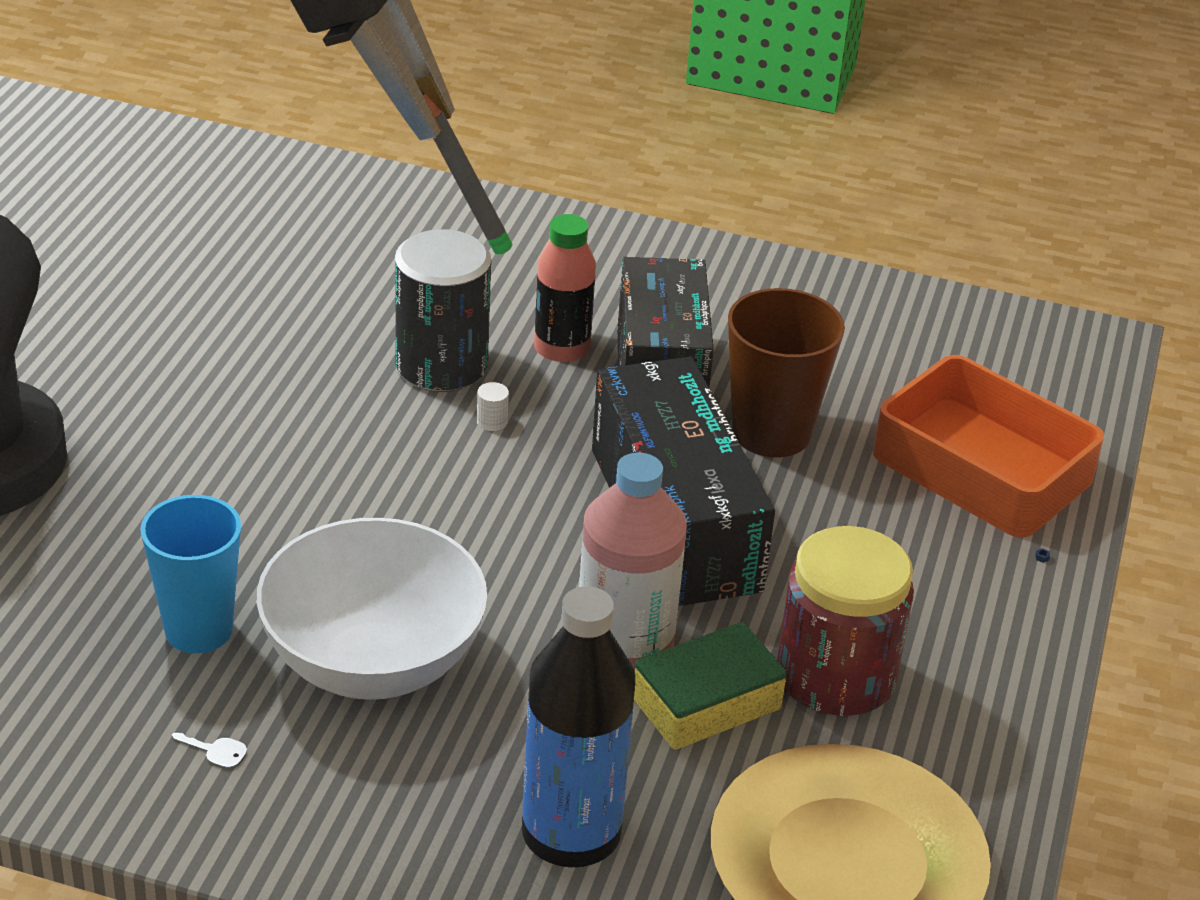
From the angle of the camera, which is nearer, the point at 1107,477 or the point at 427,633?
the point at 427,633

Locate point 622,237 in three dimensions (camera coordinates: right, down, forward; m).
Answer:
(0.020, -0.186, 1.974)

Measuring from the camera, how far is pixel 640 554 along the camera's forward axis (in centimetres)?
148.7

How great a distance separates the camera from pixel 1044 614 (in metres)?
1.63

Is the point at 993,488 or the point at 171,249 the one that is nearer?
the point at 993,488

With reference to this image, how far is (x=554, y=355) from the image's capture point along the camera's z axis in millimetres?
1825

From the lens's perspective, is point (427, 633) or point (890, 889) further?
point (427, 633)

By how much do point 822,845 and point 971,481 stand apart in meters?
0.37

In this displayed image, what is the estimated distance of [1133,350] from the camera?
188.6cm

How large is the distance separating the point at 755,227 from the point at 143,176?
4.739 feet

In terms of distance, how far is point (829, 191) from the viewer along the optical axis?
338.9 cm

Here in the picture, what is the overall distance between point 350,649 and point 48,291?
1.635 ft

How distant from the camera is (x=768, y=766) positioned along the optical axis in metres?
1.48

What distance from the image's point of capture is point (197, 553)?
5.096 feet

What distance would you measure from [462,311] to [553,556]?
219 mm

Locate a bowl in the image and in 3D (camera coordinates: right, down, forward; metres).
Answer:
(371, 606), at (-0.160, 0.110, 1.582)

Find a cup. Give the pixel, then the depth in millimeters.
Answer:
[194,569], 1487 millimeters

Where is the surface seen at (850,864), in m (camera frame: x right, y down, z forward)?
(0.158, 0.262, 1.429)

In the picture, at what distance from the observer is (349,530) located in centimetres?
157.2
